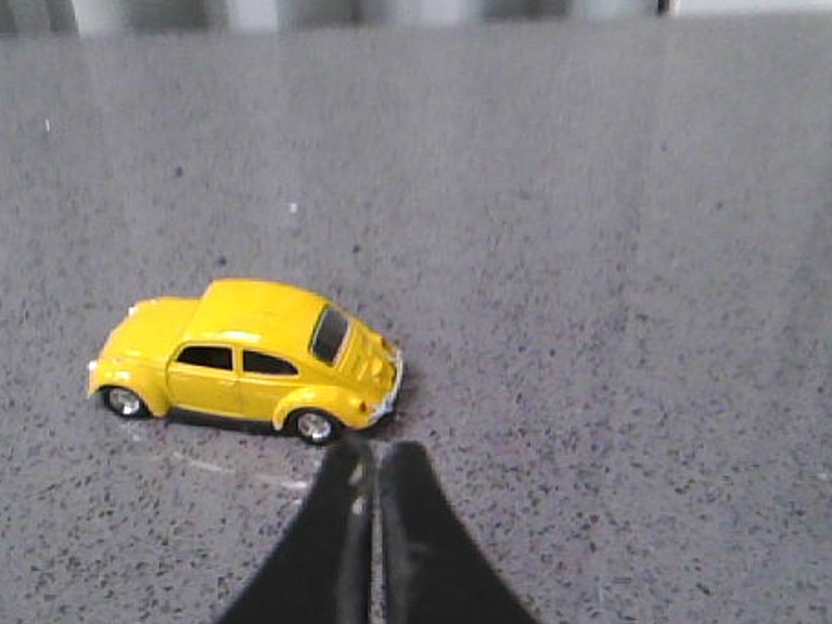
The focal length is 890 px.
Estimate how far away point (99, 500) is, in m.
0.290
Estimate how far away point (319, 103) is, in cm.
53.0
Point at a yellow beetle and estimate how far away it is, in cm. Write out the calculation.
Position in the image: (255, 348)
Edges: (111, 336), (400, 378)
Apparent span = sqrt((400 - 111)**2 + (378 - 336)**2) = 292 px
True span ~ 10.4 cm
Depth = focal length * true span / apparent span = 890 * 10.4 / 292 = 31.7 cm
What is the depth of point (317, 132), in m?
0.500
